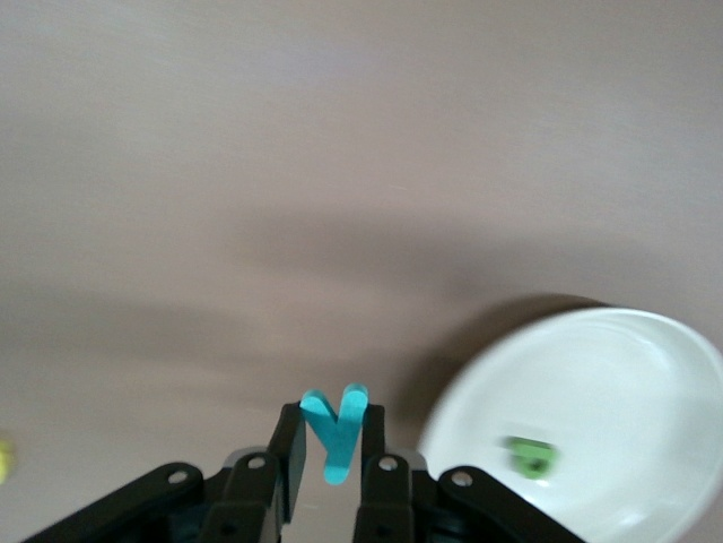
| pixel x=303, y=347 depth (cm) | 24.4 |
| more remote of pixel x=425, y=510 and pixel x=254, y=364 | pixel x=254, y=364 |
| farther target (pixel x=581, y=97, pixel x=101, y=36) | pixel x=581, y=97 |
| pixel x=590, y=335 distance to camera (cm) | 25.3 |
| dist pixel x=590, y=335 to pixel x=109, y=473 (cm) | 29.2 |
